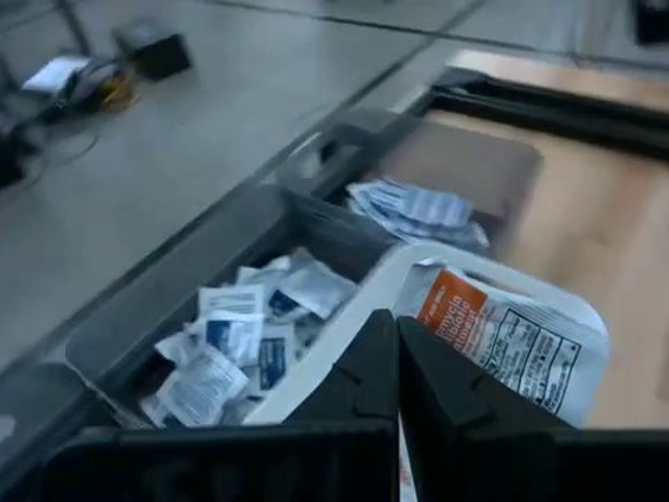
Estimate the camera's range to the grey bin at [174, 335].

Roughly 34.1cm from the viewpoint.

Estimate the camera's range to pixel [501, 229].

Roughly 40.8cm from the viewpoint.

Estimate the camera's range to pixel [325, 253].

Roughly 39.0cm from the viewpoint.

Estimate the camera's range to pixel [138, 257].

Roughly 177.8cm from the viewpoint.

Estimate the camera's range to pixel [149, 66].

Roughly 292.9cm from the viewpoint.

